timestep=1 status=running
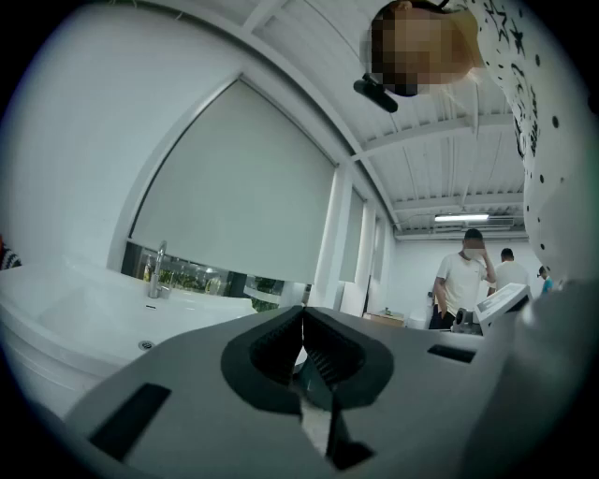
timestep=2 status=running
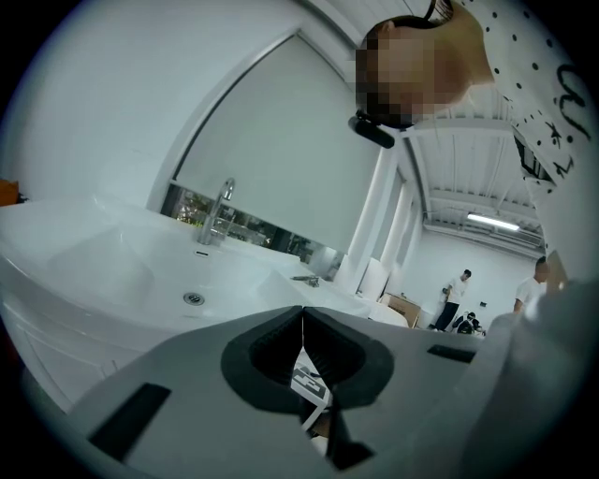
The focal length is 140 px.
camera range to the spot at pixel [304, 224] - 104.9 cm
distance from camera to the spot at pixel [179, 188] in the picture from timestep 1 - 65.9 cm
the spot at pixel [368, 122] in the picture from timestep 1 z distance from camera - 137.7 cm
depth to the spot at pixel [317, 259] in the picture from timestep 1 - 151.1 cm
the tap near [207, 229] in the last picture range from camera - 46.4 cm
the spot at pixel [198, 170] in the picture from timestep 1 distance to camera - 73.0 cm
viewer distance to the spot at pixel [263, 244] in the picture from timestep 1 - 106.3 cm
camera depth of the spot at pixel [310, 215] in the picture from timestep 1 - 142.8 cm
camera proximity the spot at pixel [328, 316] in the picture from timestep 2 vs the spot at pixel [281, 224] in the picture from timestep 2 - The spot at pixel [328, 316] in the picture from timestep 2
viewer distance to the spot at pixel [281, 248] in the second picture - 101.1 cm
